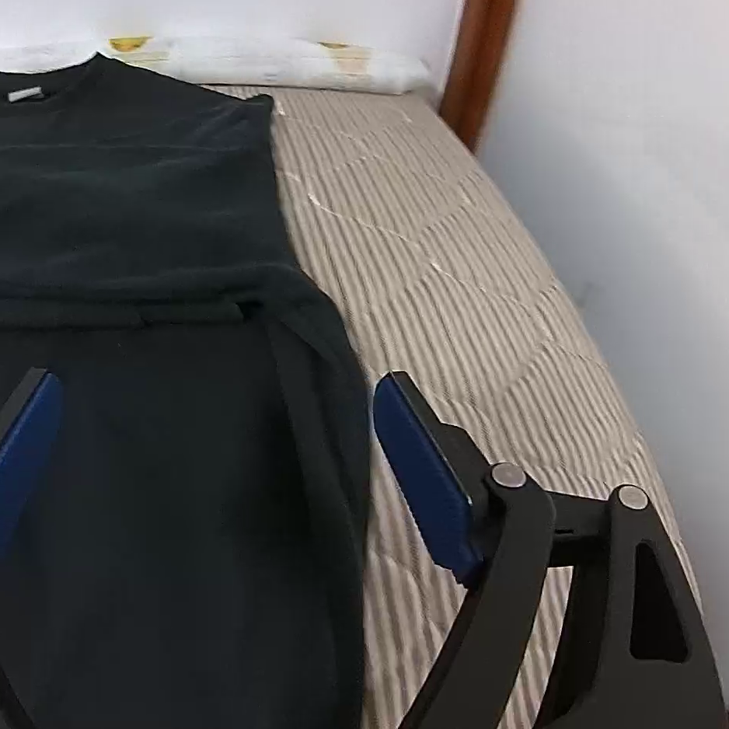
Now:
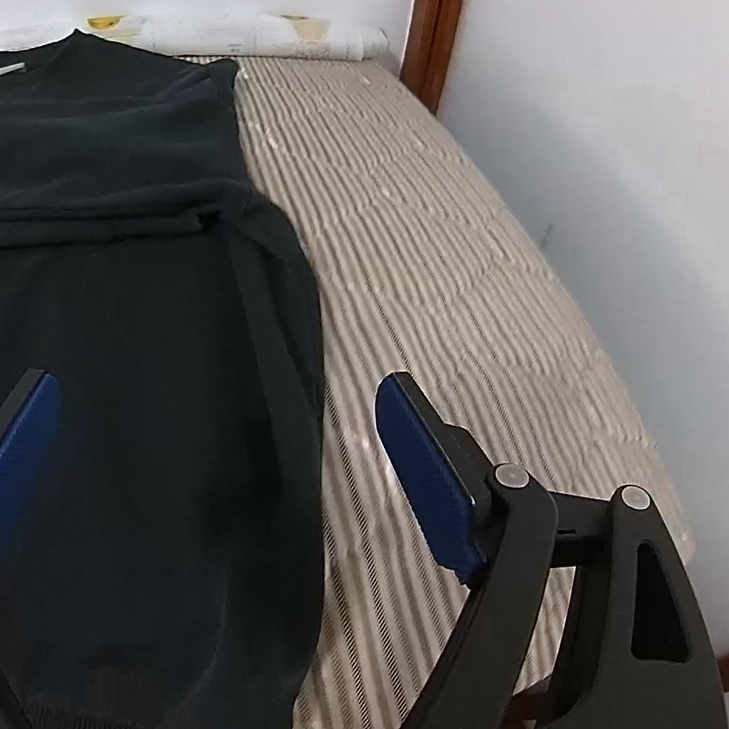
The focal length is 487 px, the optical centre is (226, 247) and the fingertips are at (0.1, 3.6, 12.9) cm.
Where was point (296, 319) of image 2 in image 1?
[343, 423]
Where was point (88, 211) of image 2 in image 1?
[115, 294]
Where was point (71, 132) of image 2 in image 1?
[95, 193]
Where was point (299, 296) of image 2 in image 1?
[347, 399]
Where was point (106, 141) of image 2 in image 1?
[134, 206]
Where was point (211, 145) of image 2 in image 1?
[249, 214]
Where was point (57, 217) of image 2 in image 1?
[80, 299]
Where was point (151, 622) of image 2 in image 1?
out of view
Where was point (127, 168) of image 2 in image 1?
[158, 242]
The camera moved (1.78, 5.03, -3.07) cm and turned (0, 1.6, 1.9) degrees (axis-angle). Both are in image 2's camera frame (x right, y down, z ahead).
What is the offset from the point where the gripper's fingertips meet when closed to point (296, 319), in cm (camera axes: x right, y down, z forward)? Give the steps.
Match in image 1: (343, 423)
Lens distortion: too large to triangulate
Depth ≈ 25.7 cm
Right of the camera = (x - centre x) × depth / focal length = (296 - 226) × 25.7 / 487 = 3.7 cm
Down from the camera = (y - centre y) × depth / focal length = (319 - 247) × 25.7 / 487 = 3.8 cm
Offset = (right, down, depth) - fingertips = (3.7, 3.8, 25.7) - (0.1, 3.6, 12.9) = (3.6, 0.2, 12.8) cm
Between the fingers? no
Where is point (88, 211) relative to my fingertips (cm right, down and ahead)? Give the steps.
Match in image 1: (115, 294)
Lens distortion: small
Without the rotation = (115, 294) rotated by (0, -1.6, -1.9) degrees = (102, 298)
Shift in y = 298 - 211 = 87 px
Pixels from centre = 298 - 247 = 51 px
Depth = (focal length × move down - pixels from centre × move ahead) / shift = (487 × 5.03 - 51 × (-3.07)) / 87 = (2449.61 - (-156.57)) / 87 = 2606.18 / 87 = 30.0 cm
Right of the camera ≈ -8.8 cm
Down from the camera ≈ -2.3 cm
Offset = (right, down, depth) - fingertips = (-8.8, -2.3, 30.0) - (0.1, 3.6, 12.9) = (-8.9, -5.9, 17.1) cm
Between the fingers? no
